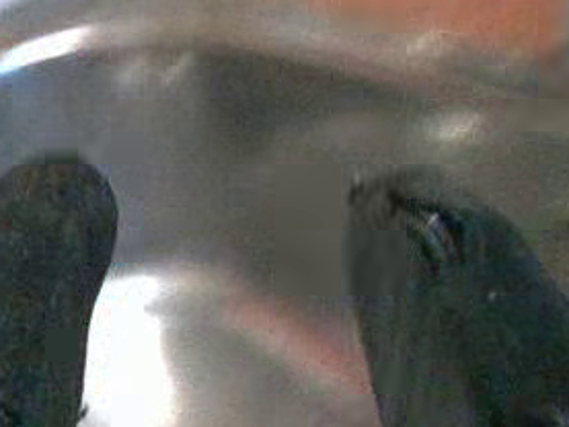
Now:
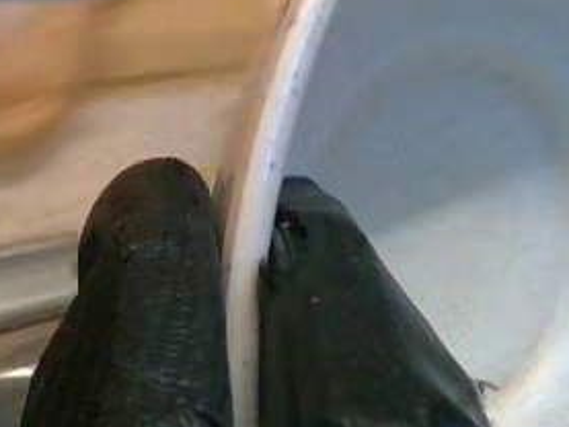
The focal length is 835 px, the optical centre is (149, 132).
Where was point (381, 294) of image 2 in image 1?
on the gripper
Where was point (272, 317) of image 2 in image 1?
on the gripper
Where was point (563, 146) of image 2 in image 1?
out of view
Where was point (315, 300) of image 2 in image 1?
on the gripper
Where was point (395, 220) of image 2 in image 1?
out of view
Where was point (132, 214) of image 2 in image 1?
on the gripper
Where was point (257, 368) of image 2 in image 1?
on the gripper
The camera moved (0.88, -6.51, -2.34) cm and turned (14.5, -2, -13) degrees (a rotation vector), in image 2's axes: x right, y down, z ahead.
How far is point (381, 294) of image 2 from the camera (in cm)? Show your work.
Match in image 1: it moves with the camera, so can't triangulate
Depth ≈ 6.9 cm
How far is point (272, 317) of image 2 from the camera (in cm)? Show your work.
Match in image 1: it moves with the camera, so can't triangulate
Depth ≈ 7.2 cm
